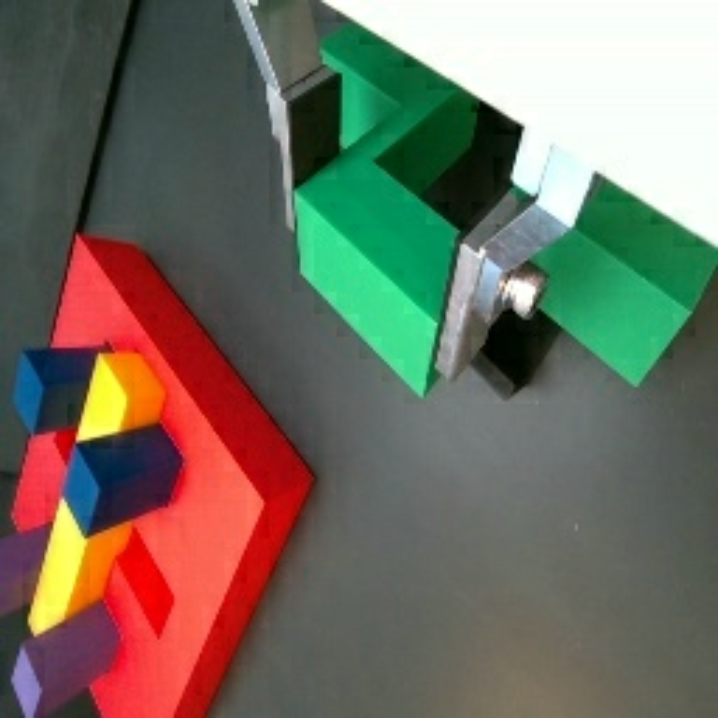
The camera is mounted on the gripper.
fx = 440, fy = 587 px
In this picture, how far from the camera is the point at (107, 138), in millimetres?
405 mm.
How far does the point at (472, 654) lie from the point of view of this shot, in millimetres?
249 mm.
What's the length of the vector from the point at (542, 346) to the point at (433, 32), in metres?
0.168 m.
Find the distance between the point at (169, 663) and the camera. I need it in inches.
11.9 in.
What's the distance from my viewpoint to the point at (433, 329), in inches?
5.3 in.
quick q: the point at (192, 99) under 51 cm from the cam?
Yes.
